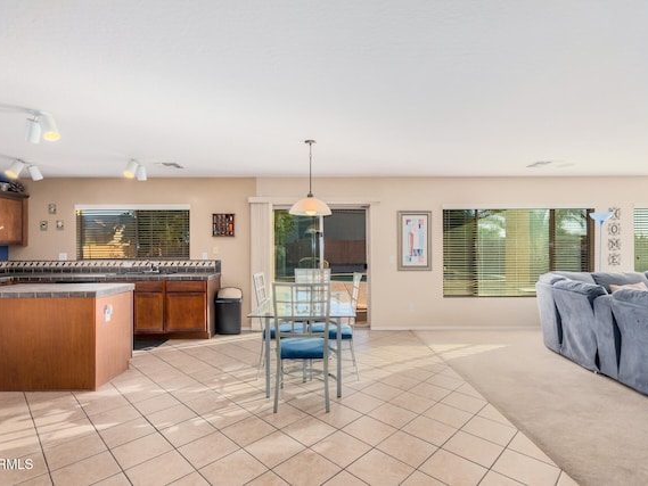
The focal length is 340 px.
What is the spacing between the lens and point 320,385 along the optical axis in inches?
127

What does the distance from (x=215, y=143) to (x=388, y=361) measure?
3.07 metres

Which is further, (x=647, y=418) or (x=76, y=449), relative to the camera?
(x=647, y=418)

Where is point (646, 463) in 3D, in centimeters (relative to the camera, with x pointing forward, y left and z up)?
(210, -193, -133)

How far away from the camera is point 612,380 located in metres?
3.36

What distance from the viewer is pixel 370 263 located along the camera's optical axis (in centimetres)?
546

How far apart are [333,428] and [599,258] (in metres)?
5.36

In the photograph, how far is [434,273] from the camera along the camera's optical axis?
5501 millimetres

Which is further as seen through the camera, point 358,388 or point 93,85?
point 358,388

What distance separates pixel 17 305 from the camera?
9.69 feet

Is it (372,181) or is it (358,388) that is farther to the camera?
(372,181)

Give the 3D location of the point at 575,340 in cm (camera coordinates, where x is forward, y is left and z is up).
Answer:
(380, -275, -107)

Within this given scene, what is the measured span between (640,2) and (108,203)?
6145 mm

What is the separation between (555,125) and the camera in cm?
320

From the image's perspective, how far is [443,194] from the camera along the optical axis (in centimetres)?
554

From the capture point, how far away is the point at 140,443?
2.24m

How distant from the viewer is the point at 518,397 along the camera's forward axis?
2989 mm

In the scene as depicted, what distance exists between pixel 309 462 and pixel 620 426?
89.7 inches

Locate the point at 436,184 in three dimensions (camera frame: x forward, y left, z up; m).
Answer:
(5.54, -1.81, 0.93)

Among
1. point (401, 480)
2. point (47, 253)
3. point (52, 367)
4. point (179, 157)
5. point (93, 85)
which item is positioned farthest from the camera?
point (47, 253)

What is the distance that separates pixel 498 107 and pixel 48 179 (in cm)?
629

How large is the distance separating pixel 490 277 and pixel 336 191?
2.83m

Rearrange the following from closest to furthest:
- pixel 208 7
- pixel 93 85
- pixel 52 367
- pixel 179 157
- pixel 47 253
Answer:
1. pixel 208 7
2. pixel 93 85
3. pixel 52 367
4. pixel 179 157
5. pixel 47 253
